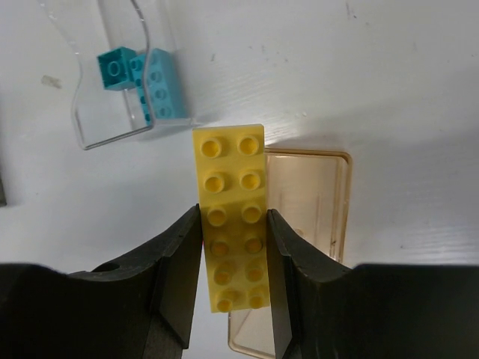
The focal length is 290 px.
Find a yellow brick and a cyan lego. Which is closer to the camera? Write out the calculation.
Yellow brick: at (228, 152), depth ~ 13.1 cm
Cyan lego: at (114, 63), depth ~ 27.1 cm
Depths: 13.1 < 27.1
Closer to the camera: yellow brick
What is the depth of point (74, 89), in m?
0.321
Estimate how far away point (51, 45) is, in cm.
32.2
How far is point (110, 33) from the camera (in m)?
0.293
